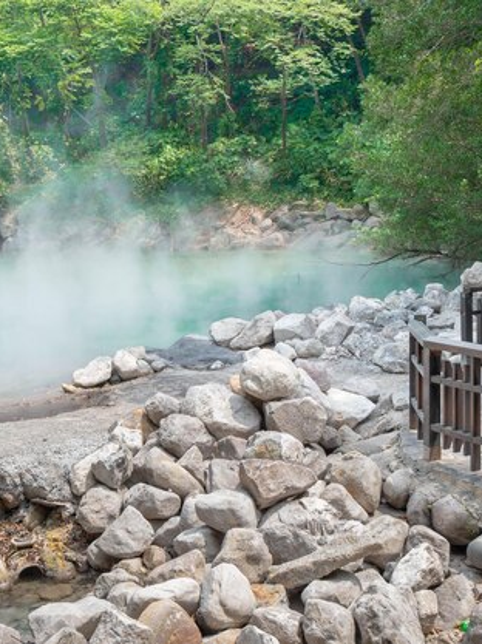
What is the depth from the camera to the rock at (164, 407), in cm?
823.4
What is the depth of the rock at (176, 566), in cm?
587.1
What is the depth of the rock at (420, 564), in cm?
550.8
